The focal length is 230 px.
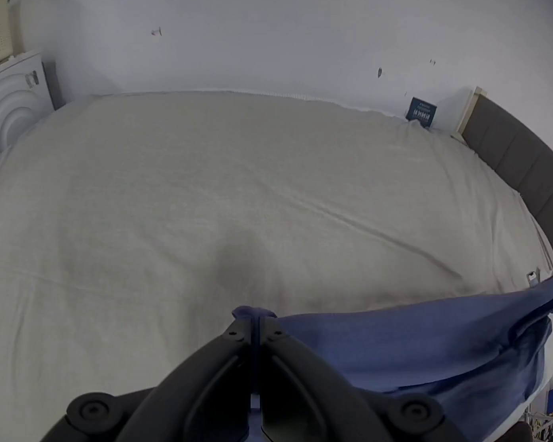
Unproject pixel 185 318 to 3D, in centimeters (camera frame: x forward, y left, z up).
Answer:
(23.4, 10.5, -11.4)

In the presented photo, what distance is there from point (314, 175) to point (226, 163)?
177 millimetres

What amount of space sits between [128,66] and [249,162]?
91.7 centimetres

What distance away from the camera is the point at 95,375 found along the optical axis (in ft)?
0.52

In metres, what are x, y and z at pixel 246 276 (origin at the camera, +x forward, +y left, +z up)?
(0.284, 0.039, -0.071)

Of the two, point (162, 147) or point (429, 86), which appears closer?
point (162, 147)

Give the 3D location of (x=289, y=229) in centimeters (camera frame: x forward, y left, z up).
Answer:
(34.6, -2.1, -1.2)

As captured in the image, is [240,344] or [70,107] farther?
[70,107]

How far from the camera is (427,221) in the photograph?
0.42m

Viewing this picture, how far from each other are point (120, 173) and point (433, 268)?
61.8cm

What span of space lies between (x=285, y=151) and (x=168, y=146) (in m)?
0.26

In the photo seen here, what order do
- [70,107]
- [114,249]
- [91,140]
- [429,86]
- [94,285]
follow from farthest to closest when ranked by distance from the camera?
[429,86], [70,107], [91,140], [114,249], [94,285]

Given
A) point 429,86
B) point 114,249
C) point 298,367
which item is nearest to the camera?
point 298,367

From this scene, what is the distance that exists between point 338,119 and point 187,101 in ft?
1.70

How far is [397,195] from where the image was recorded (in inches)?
17.88

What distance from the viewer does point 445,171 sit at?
1.967ft

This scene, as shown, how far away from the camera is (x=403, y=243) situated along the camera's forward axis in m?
0.36

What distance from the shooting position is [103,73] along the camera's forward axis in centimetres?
72.4

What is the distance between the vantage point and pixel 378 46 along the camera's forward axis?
29.57 inches

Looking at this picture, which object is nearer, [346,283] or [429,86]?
[346,283]

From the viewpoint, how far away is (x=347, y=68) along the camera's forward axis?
33.10 inches

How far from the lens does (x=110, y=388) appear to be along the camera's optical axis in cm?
15.7

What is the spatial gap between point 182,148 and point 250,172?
0.561 feet
